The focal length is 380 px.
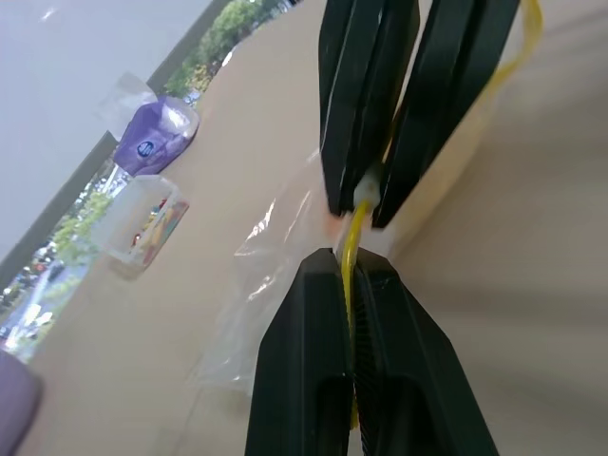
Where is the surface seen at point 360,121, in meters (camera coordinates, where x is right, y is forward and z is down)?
(0.011, 0.075, -0.022)

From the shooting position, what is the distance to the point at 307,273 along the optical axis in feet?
0.259

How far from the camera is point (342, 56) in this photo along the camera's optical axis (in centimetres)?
7.3

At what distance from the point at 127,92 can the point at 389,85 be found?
55.6cm

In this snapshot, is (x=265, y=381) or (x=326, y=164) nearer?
(x=265, y=381)

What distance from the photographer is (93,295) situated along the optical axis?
421 millimetres

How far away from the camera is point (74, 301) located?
451 millimetres

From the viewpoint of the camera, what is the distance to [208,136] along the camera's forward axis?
482mm

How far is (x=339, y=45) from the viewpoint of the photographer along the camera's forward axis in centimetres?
7.3

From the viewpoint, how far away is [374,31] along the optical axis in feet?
0.227

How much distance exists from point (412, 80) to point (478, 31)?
0.043ft

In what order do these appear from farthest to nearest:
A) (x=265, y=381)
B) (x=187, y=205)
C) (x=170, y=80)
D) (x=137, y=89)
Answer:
(x=170, y=80) → (x=137, y=89) → (x=187, y=205) → (x=265, y=381)

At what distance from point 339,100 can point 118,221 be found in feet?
1.351

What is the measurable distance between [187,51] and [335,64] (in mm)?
874

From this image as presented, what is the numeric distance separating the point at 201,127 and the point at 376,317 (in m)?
0.509

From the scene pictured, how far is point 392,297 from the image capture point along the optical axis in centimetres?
7.1

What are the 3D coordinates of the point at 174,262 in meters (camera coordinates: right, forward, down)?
(-0.118, 0.338, 0.027)

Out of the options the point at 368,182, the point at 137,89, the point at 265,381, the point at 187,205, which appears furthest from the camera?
the point at 137,89

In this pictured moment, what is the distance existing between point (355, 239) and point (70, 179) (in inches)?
28.99

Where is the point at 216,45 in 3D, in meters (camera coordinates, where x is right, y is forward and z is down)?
(-0.212, 0.879, -0.444)

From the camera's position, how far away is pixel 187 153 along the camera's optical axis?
0.501 meters

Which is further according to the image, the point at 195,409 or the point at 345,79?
the point at 195,409

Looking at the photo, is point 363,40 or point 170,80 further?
point 170,80
